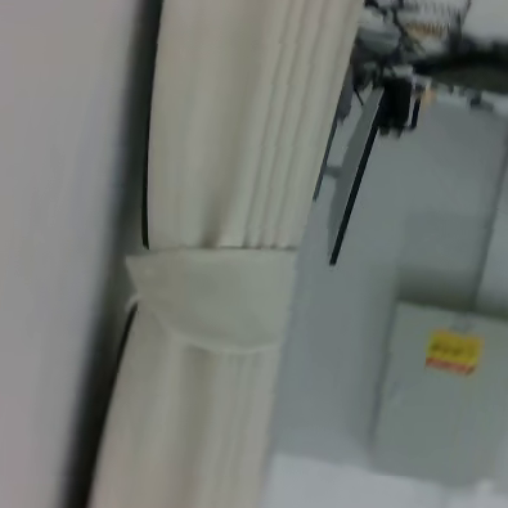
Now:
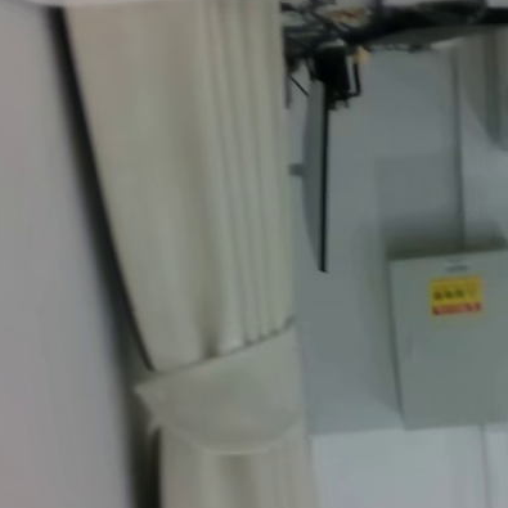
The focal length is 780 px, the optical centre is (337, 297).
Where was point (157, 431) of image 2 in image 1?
[134, 308]
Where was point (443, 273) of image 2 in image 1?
[445, 329]
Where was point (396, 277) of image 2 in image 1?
[401, 318]
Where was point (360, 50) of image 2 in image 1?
[426, 90]
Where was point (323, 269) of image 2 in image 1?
[333, 262]
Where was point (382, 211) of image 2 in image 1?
[403, 254]
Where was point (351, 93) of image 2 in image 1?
[406, 125]
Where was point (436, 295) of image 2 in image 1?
[434, 346]
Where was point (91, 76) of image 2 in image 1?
out of view
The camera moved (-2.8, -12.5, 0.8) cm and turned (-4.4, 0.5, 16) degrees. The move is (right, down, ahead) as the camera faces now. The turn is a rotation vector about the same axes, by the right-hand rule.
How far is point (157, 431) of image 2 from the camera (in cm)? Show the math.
Match in image 1: (134, 308)
Lens distortion: small
Without the rotation = (134, 308) rotated by (4.4, -0.5, -16) degrees = (130, 305)
Parallax in y = 305 − 431 = -126 px
Pixels from centre = 305 − 297 = 8 px
Depth = (focal length × move down − pixels from centre × move ahead) ÷ parallax = (780 × (-12.5) − 8 × 0.8) ÷ (-126) = (-9750 − 6.4) ÷ (-126) = -9756.4 ÷ (-126) = 77.4 cm
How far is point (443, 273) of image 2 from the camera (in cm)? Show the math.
Match in image 1: (445, 329)
Lens distortion: small
Without the rotation = (445, 329) rotated by (4.4, -0.5, -16) degrees = (435, 240)
Parallax in y = 240 − 273 = -33 px
Pixels from centre = 240 − 297 = -57 px
Depth = (focal length × move down − pixels from centre × move ahead) ÷ parallax = (780 × (-12.5) − (-57) × 0.8) ÷ (-33) = (-9750 − (-45.6)) ÷ (-33) = -9704.4 ÷ (-33) = 294.1 cm
